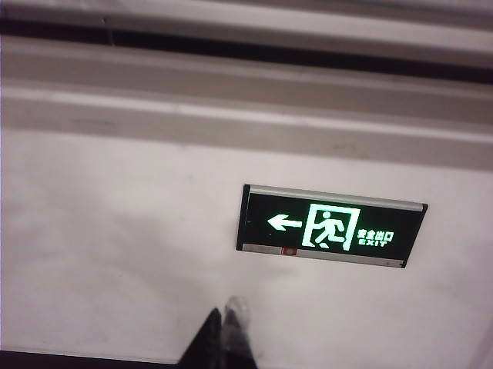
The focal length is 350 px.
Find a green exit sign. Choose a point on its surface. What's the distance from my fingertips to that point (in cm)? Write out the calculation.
Where the fingertips would meet: pixel (218, 319), depth ≈ 9.6 cm
Green exit sign: pixel (283, 221), depth ≈ 73.7 cm
Forward = object depth − fingertip depth = 73.7 − 9.6 = 64.1 cm
Right of the fingertips ≈ 7.7 cm
Down from the fingertips ≈ 4.2 cm
Straight-line distance = √(forward² + right² + down²) = √(64.1² + 7.7² + 4.2²) = 64.7 cm
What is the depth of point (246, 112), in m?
0.651
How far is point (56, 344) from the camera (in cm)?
89.6
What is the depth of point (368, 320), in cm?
85.8
